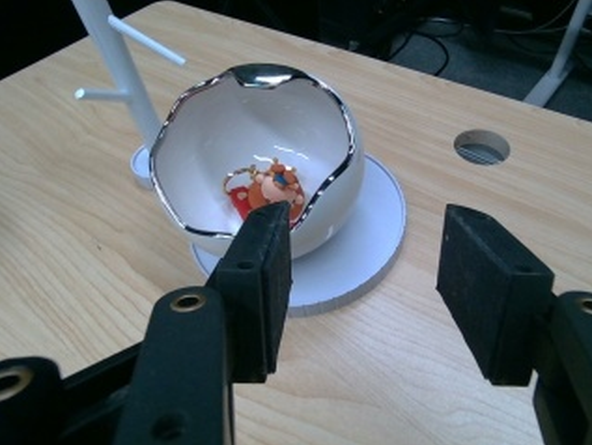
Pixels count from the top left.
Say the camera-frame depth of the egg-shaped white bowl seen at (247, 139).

~32 cm.

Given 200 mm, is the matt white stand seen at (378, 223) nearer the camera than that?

No.

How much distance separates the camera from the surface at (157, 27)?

~59 cm.

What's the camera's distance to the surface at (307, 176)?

~30 cm.

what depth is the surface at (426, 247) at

~30 cm.

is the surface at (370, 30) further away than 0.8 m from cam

Yes.

